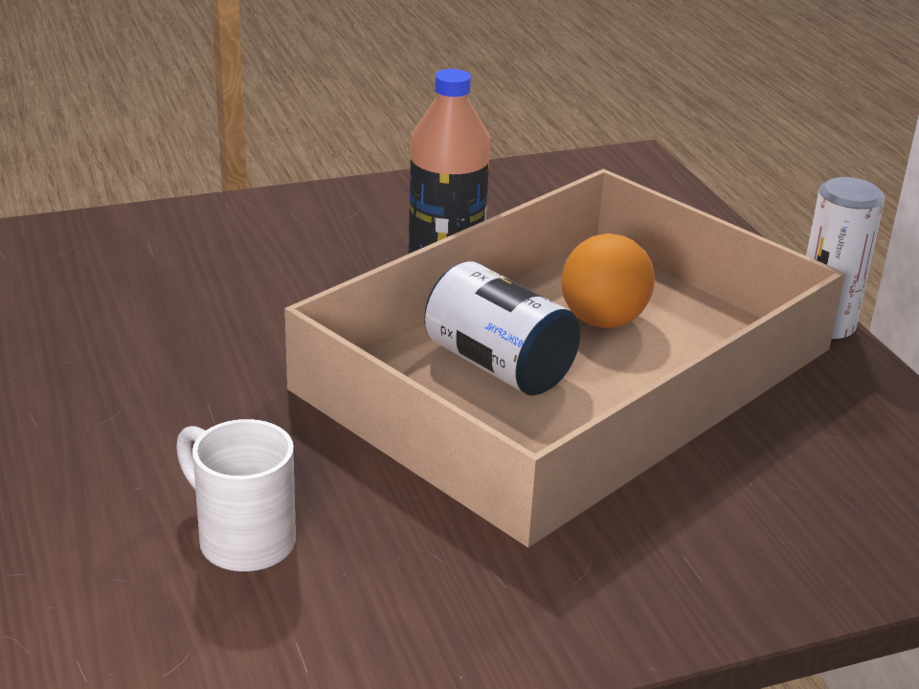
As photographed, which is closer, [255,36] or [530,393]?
[530,393]

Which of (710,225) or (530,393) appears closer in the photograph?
(530,393)

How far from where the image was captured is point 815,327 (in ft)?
3.843

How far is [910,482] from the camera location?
1057mm

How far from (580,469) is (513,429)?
11.4 cm

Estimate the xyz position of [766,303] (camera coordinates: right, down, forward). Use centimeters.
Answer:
(26.7, -3.5, 123.4)

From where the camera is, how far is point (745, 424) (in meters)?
1.112

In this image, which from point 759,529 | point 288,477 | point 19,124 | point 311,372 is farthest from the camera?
point 19,124

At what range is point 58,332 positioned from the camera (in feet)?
3.889

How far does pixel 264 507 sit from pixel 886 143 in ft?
10.445

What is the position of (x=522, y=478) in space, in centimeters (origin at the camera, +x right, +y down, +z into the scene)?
(4.2, 9.0, 95.5)

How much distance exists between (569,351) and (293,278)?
28.6 cm

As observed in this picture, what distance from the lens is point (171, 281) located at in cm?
126.3

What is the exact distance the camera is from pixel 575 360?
1.175 metres

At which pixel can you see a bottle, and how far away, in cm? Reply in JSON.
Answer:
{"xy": [447, 165], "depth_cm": 120.9}

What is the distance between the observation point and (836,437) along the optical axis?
1.102 metres

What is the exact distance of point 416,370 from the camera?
3.781 ft

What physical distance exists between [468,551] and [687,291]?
41.2 centimetres
